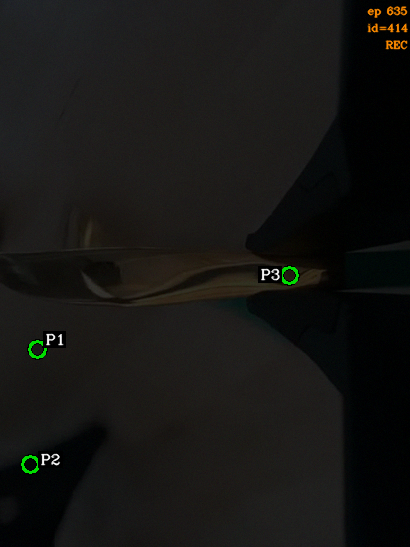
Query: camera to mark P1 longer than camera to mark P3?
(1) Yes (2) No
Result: (1) Yes
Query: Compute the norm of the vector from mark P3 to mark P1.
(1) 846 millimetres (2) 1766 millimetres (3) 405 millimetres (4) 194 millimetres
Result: (4) 194 millimetres
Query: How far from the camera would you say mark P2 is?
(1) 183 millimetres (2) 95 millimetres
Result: (1) 183 millimetres
